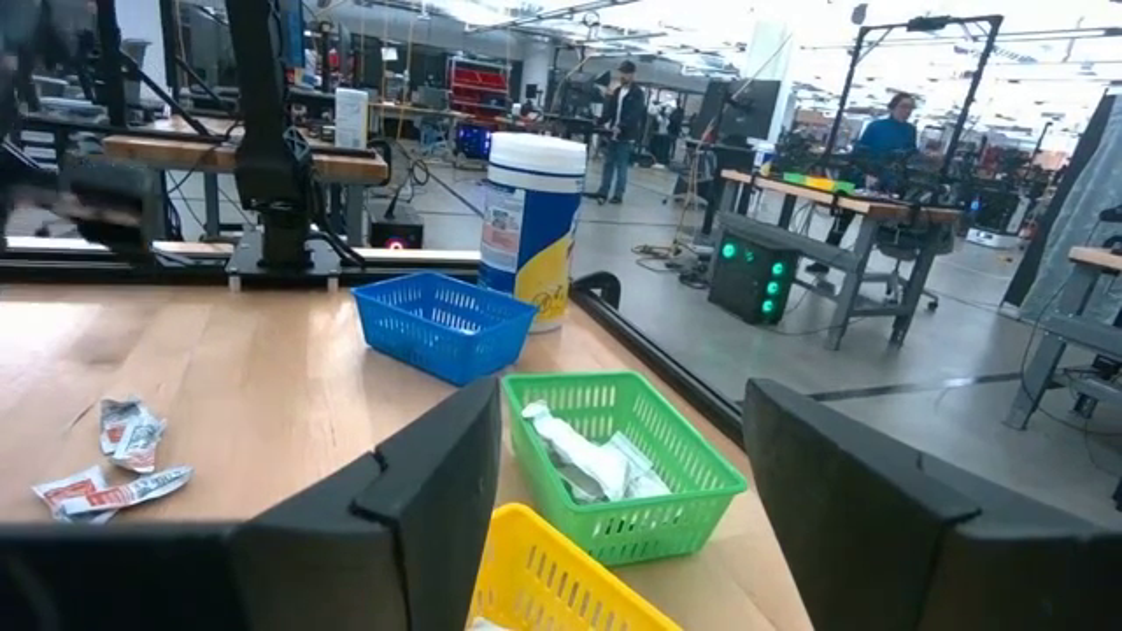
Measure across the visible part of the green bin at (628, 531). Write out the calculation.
True size ≈ 16.7 cm
Edges: (522, 375), (697, 550)
Size in pixels = sqrt((697 - 522)^2 + (550 - 375)^2) = 247 px
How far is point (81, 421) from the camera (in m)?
0.401
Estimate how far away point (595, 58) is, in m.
4.105
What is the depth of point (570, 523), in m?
0.319
